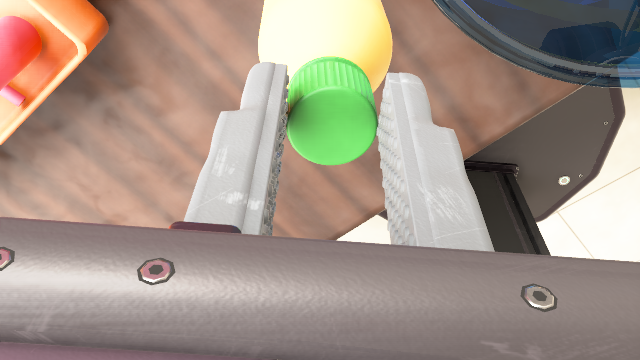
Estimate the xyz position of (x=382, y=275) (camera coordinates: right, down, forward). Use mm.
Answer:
(8, 13, 74)

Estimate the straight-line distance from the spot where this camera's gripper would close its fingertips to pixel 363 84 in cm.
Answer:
1.2

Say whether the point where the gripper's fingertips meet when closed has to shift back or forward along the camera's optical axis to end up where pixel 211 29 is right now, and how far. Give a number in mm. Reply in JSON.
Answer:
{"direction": "forward", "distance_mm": 239}

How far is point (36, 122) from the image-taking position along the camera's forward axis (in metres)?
0.450

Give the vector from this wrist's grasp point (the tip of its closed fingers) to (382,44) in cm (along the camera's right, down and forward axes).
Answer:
(1.8, -2.5, 3.8)

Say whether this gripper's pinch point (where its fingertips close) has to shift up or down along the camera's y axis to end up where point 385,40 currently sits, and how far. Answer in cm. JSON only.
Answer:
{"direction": "up", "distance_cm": 2.7}

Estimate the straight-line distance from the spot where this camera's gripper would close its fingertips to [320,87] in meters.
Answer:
0.006

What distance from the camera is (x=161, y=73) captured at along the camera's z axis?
0.422 m

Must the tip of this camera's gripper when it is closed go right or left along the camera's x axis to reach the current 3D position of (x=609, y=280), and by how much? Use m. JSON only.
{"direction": "right", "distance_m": 0.036}

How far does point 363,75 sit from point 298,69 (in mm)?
21

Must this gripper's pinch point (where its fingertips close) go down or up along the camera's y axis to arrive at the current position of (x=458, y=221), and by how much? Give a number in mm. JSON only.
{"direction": "down", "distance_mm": 32}

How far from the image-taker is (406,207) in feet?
0.359

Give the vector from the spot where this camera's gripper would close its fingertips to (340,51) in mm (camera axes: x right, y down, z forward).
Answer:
(3, -19, 21)

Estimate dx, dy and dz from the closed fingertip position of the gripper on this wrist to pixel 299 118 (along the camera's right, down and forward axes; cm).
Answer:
(-1.0, 0.6, 0.1)

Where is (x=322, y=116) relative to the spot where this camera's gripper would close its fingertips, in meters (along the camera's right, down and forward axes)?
(-0.003, 0.005, 0.001)

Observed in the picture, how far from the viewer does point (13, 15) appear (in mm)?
392

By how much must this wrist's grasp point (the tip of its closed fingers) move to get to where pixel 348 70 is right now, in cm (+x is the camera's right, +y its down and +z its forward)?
(0.5, -1.0, 0.8)

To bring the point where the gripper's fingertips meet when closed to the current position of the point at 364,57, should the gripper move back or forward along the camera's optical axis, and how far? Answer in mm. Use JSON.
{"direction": "forward", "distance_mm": 27}

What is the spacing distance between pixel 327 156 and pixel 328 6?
5.6 cm

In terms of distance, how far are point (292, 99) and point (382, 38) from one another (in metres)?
0.053
